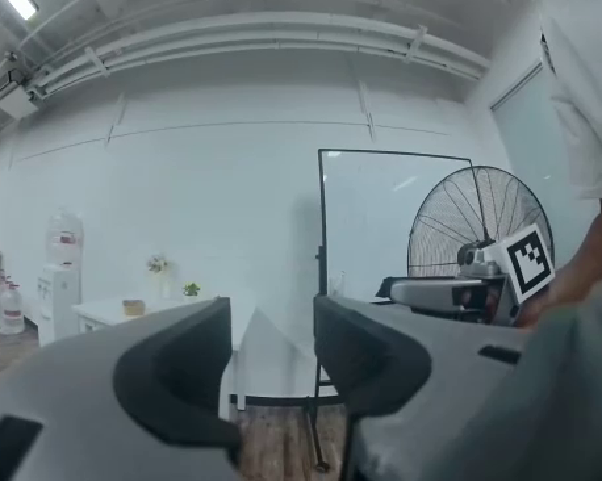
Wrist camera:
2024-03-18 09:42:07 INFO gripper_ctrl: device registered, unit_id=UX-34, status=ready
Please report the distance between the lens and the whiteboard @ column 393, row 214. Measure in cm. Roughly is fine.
116 cm.

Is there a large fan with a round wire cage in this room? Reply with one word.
Yes

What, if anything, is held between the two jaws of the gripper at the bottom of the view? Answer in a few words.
Nothing, it's empty.

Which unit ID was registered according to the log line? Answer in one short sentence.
The registered unit ID was UX-34.

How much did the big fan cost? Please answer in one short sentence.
I can't tell the fan's price from a photo.

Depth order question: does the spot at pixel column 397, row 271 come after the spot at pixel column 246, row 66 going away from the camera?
No.

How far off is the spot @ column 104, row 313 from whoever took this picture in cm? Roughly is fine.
70 cm.

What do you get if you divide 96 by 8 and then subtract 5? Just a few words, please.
It comes to 7.

